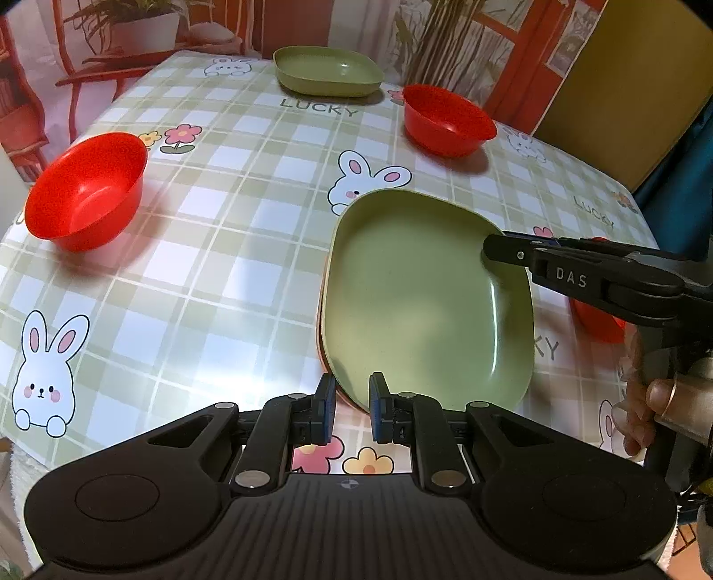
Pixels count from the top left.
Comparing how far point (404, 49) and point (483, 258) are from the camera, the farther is point (404, 49).
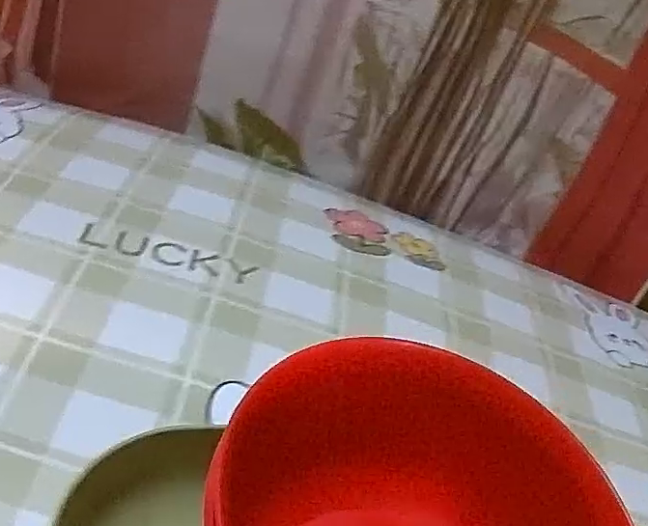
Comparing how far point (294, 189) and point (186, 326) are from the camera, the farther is point (294, 189).
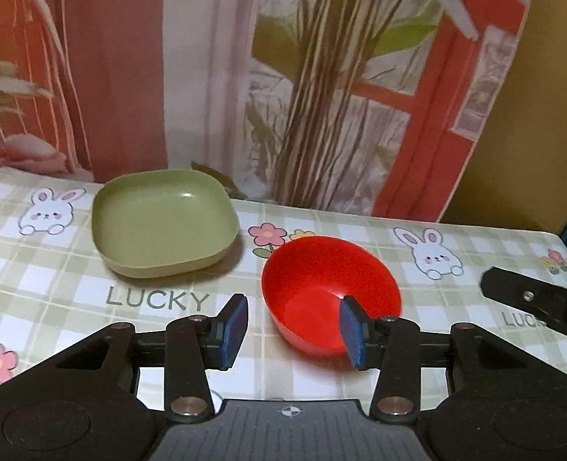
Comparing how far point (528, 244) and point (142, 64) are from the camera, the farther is point (528, 244).
